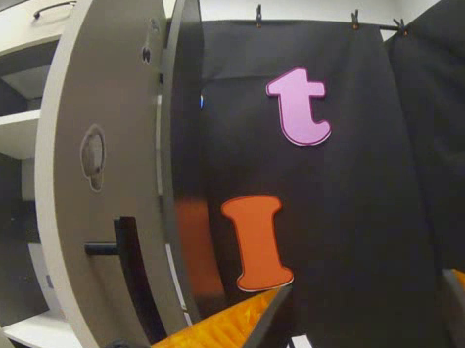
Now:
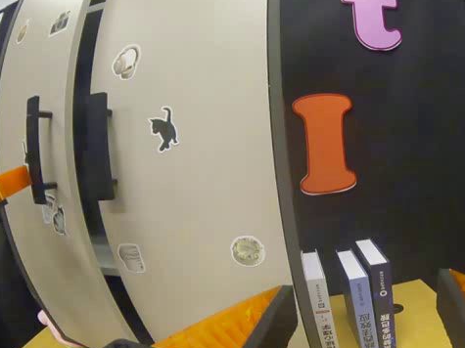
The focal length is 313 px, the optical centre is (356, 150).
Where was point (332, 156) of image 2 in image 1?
[266, 255]
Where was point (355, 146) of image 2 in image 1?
[288, 244]
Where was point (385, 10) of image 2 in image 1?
[312, 100]
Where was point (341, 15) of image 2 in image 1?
[267, 109]
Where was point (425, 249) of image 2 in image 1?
[375, 338]
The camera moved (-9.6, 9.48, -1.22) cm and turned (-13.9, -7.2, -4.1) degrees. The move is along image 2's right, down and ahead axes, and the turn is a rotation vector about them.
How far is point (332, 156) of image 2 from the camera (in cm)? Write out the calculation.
Match in image 1: (266, 255)
Lens distortion: too large to triangulate
Depth ≈ 91.6 cm
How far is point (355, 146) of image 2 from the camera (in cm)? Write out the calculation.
Match in image 1: (288, 244)
Lens distortion: too large to triangulate
Depth ≈ 93.1 cm
